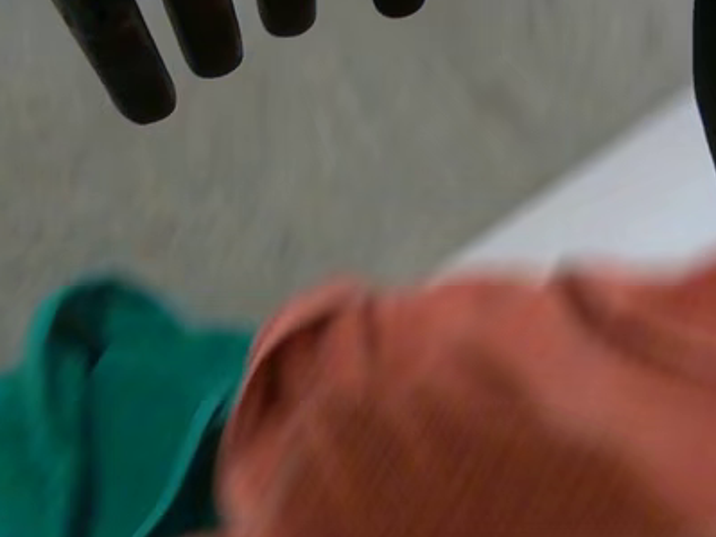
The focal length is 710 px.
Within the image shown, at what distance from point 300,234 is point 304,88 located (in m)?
0.128

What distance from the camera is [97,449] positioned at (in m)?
0.304

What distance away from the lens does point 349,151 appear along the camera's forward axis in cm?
63.8

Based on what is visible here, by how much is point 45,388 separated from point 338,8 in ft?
1.427

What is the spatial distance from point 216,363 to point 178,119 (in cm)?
31.4

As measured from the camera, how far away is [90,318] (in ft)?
1.104

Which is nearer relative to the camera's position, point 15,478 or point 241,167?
point 15,478

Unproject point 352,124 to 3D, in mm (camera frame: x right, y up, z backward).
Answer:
(-4, 129, -635)

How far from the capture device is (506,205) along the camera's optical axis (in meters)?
0.681

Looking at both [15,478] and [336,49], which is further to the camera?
[336,49]

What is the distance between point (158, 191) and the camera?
60.7cm

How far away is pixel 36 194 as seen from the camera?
0.586m

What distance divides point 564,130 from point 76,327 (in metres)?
0.511

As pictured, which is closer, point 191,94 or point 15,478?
point 15,478

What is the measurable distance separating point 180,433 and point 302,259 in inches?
14.27

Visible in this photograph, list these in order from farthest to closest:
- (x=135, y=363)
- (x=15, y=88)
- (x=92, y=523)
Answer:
(x=15, y=88) > (x=135, y=363) > (x=92, y=523)

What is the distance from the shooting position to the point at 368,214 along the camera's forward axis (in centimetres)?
65.1

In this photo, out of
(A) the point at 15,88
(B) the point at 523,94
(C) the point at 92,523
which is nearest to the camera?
(C) the point at 92,523

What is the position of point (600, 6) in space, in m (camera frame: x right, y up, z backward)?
(0.238, 0.258, -0.671)

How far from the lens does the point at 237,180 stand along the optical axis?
0.620 meters

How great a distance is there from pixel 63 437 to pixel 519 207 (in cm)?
49.5

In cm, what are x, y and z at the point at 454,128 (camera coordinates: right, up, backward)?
(9.2, 13.2, -65.7)

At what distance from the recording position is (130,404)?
30.9 centimetres
